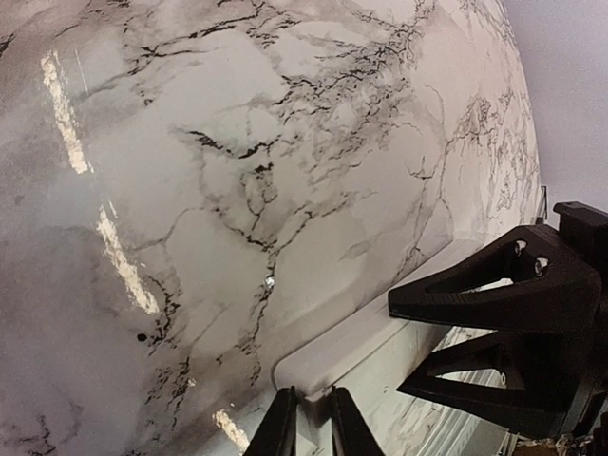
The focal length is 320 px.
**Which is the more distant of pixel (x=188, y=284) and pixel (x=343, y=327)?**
pixel (x=343, y=327)

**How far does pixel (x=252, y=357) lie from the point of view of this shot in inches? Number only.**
3.9

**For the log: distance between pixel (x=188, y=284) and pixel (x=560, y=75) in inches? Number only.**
25.2

